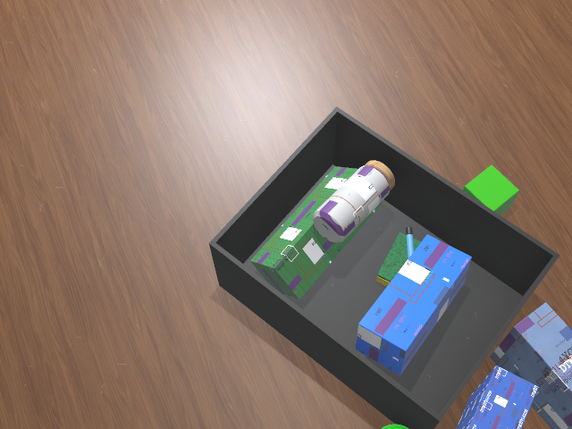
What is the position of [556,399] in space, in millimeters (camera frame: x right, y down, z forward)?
(379, 259, 1114)

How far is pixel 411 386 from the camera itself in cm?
121.7

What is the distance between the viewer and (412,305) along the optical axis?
1.136 meters

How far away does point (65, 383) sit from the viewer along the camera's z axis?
1227 mm

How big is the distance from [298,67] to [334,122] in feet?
0.861

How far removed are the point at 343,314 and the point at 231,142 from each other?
14.64 inches

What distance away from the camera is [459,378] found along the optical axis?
48.08 inches

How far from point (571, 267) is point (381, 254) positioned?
31.1 cm

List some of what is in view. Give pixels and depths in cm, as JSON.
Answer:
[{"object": "box", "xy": [412, 304], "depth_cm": 113.7}]

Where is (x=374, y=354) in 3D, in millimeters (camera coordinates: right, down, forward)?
(126, 201, 1142)

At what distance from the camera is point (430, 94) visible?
1452 mm

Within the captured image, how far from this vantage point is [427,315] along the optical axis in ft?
3.687

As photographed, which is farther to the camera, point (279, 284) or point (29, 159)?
point (29, 159)

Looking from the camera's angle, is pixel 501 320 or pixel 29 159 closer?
pixel 501 320

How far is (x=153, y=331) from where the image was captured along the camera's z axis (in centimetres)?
126.3

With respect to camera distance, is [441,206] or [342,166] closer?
[441,206]

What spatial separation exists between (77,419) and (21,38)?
2.436 feet

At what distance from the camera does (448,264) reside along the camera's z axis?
118.3 centimetres
